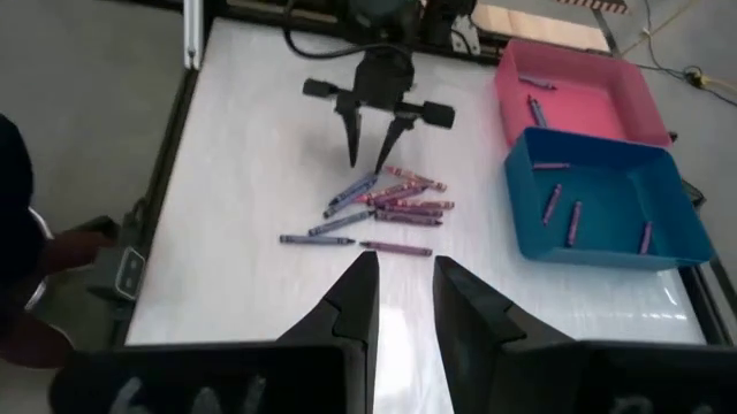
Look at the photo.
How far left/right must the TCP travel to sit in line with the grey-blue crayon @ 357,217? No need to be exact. left: 3 cm
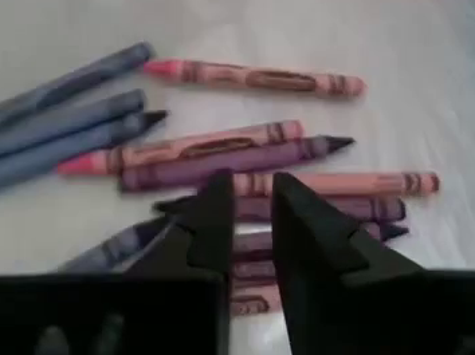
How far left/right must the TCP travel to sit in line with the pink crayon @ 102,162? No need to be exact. left: 5 cm
